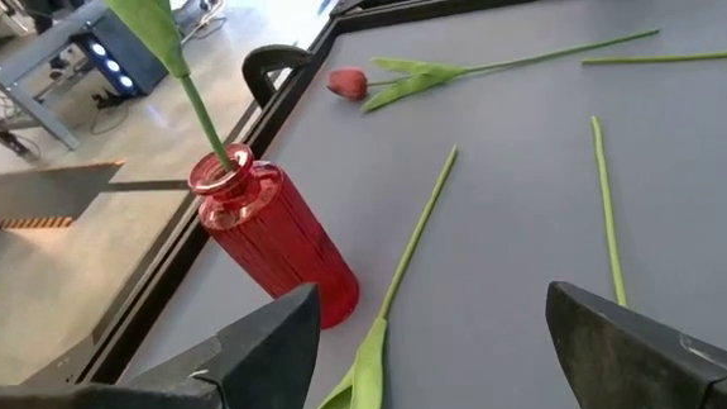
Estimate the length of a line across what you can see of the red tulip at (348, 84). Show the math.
Actual size: about 4.3 cm
Edges: (328, 84), (366, 84)
Apparent size = 366 - 328 = 38 px
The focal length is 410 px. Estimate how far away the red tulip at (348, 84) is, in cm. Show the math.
Depth = focal length * actual size / apparent size = 410 * 4.3 / 38 = 46.4 cm
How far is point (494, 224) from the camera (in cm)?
29.9
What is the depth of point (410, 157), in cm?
37.4
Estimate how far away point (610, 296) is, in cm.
24.1
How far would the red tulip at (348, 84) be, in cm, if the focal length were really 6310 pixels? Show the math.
Depth = focal length * actual size / apparent size = 6310 * 4.3 / 38 = 714.0 cm
